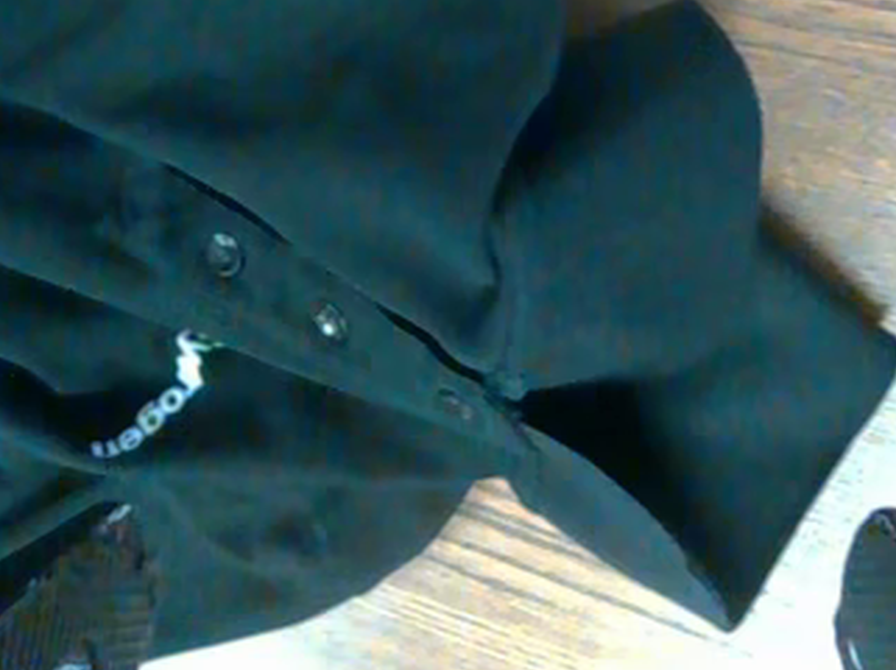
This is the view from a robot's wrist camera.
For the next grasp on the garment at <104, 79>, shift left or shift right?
left
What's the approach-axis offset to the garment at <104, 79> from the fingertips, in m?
about 0.119 m
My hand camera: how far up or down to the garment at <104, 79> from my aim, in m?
up 0.017 m
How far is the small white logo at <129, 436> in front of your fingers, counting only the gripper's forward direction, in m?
about 0.128 m
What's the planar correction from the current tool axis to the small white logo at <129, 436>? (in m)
left 0.101 m / down 0.085 m
